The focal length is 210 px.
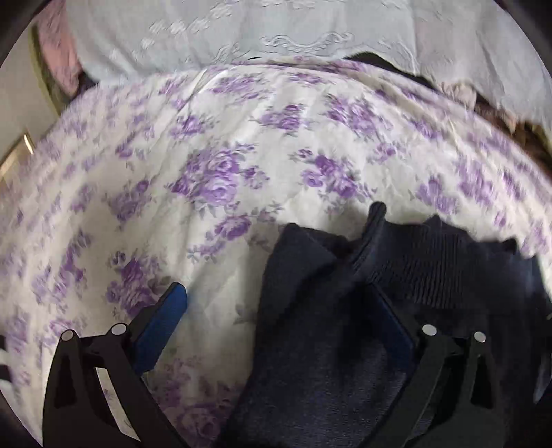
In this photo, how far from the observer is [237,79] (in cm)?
23.6

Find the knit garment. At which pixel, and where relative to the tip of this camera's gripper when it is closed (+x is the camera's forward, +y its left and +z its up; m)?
(428, 273), offset (-0.029, -0.095, 0.007)

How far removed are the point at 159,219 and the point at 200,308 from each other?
0.07 meters

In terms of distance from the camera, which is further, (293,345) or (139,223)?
(139,223)

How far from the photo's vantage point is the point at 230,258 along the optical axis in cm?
11.2

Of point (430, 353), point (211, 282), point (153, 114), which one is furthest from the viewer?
point (153, 114)

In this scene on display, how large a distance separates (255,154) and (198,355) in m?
0.14

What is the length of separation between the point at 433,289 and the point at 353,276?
0.193 feet

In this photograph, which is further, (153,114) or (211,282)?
(153,114)

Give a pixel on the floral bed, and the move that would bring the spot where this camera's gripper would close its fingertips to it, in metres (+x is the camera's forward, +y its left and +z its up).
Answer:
(224, 155), offset (0.029, 0.038, 0.092)

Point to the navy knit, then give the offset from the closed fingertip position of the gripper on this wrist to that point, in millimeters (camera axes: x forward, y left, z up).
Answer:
(345,327), offset (-39, -35, -14)

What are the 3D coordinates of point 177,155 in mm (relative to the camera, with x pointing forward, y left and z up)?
(169, 86, 64)

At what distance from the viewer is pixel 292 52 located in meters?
0.31

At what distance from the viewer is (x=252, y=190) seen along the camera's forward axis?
0.14 meters

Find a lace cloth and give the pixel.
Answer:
(276, 31)

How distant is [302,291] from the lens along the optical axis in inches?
3.58

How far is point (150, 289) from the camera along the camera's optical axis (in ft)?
0.34

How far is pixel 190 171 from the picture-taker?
15.4 centimetres

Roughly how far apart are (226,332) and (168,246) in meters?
0.06

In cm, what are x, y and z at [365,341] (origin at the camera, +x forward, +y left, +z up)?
(8.8, -4.6, -5.7)

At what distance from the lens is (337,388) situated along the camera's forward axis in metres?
0.07
